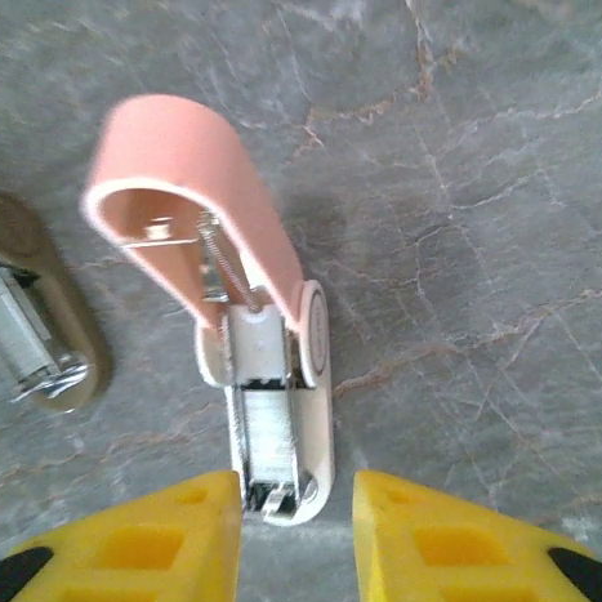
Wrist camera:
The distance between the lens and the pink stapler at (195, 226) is 0.085 metres.
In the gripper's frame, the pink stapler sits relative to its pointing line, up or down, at 0.047 metres up.
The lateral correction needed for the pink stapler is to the left.
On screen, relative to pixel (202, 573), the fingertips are higher.
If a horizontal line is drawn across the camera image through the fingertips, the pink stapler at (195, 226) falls above it.
